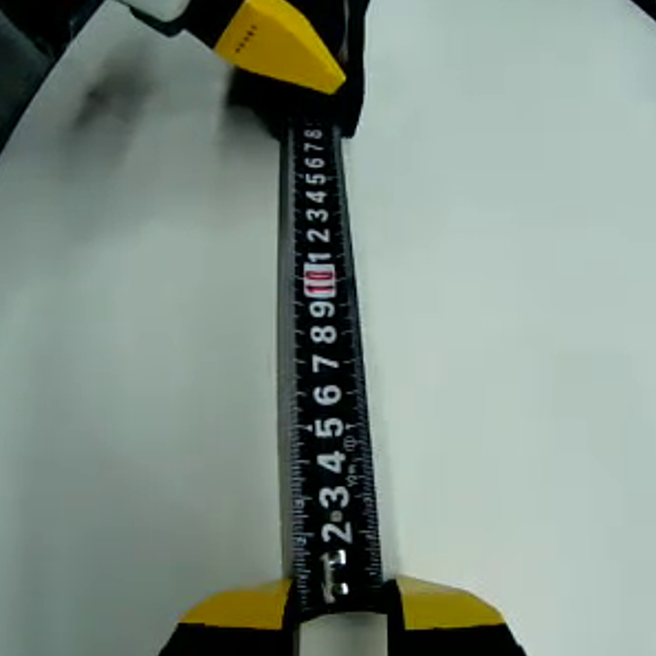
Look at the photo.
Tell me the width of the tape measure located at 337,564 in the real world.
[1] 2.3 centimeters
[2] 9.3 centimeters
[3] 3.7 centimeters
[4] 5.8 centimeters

1

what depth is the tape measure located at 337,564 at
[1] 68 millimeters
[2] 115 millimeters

2

